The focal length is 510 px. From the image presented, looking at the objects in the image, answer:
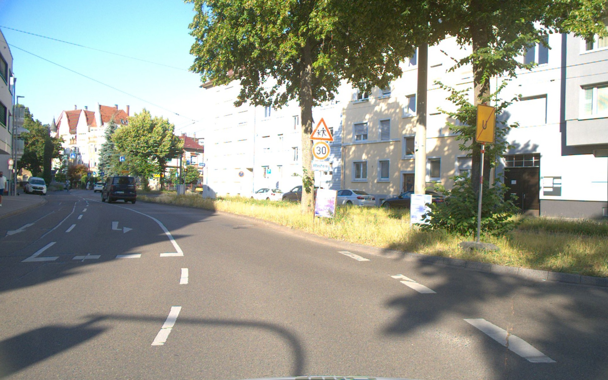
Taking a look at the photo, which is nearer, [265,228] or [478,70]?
[478,70]

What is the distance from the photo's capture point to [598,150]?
86.1 feet

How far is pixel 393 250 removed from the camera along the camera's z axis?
11152mm

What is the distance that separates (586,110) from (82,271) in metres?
25.5

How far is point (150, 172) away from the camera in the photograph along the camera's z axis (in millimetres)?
78327

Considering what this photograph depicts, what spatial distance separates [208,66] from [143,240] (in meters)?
8.53

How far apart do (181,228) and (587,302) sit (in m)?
13.3

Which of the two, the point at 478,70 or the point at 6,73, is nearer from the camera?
the point at 478,70

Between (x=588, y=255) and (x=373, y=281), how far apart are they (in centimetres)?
450

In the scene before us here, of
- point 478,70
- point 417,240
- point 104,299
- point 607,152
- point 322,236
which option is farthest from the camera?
point 607,152

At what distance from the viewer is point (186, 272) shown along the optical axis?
8.70 metres

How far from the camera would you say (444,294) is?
7.07m

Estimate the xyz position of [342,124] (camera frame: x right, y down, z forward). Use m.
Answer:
(2.81, -4.95, 42.57)

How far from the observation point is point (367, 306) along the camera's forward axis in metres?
6.39

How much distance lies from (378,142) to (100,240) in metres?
28.1

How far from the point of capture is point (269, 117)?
52592mm

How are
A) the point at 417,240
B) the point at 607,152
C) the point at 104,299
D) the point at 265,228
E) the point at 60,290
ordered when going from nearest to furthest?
the point at 104,299, the point at 60,290, the point at 417,240, the point at 265,228, the point at 607,152

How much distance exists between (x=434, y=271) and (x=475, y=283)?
99 centimetres

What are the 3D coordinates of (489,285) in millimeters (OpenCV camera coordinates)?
(2721, 1413, 7727)

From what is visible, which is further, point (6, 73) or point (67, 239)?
point (6, 73)

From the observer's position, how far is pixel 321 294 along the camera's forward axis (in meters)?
7.07

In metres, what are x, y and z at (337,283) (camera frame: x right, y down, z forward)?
(0.44, 1.42, 7.87)

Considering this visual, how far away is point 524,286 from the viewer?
7711 mm
